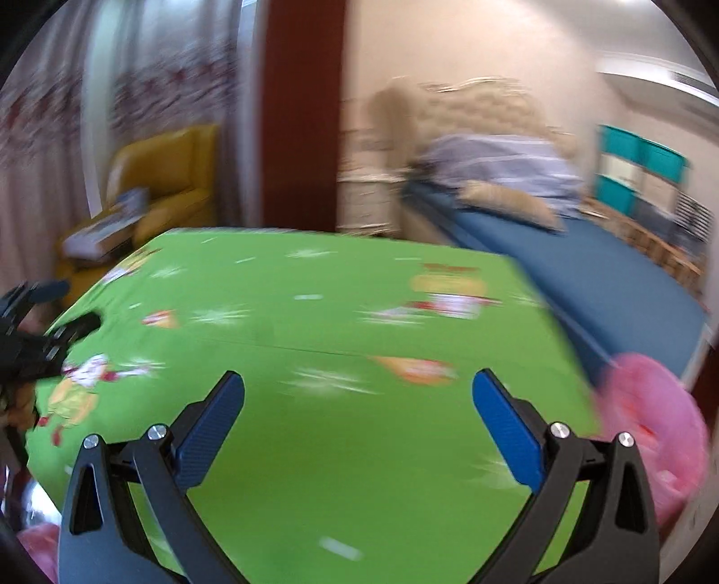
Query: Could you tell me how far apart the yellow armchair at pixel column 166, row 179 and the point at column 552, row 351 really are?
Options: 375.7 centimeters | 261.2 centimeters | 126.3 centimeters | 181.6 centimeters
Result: 181.6 centimeters
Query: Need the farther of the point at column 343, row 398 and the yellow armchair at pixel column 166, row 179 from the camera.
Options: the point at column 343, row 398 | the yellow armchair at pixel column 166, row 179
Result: the yellow armchair at pixel column 166, row 179
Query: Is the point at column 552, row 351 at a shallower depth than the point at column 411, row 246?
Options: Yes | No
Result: Yes
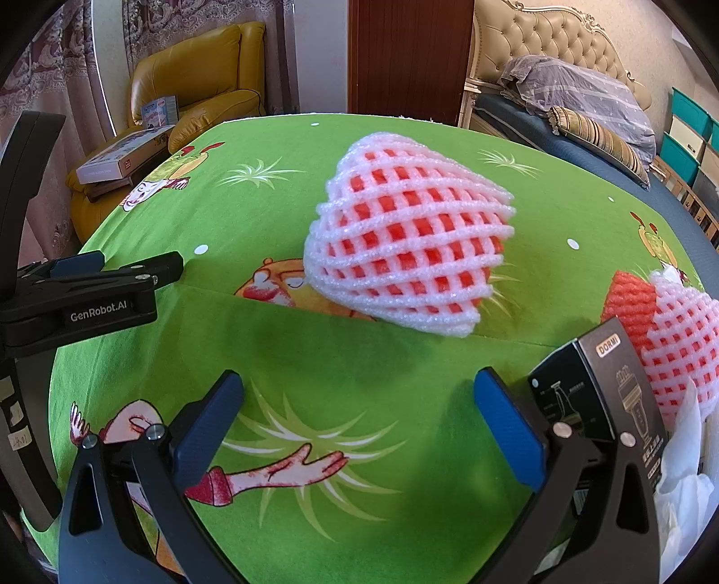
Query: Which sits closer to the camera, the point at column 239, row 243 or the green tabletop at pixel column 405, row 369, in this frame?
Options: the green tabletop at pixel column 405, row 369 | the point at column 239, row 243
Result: the green tabletop at pixel column 405, row 369
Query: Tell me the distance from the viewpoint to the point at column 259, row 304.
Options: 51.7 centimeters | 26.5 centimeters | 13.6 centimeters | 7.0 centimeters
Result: 13.6 centimeters
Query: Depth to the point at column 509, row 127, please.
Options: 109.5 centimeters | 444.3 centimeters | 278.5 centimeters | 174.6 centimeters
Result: 109.5 centimeters
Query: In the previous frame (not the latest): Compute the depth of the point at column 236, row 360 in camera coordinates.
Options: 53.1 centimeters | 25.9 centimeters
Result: 25.9 centimeters
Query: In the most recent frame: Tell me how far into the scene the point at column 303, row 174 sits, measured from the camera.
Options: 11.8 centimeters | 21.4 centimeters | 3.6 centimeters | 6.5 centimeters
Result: 21.4 centimeters
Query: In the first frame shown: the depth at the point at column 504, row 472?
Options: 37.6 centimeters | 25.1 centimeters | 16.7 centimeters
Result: 16.7 centimeters
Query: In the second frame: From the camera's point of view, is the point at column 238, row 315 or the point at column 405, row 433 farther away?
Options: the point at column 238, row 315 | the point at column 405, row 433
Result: the point at column 238, row 315
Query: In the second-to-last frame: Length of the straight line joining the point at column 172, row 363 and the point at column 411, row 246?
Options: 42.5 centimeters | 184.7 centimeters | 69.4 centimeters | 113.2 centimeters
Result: 42.5 centimeters
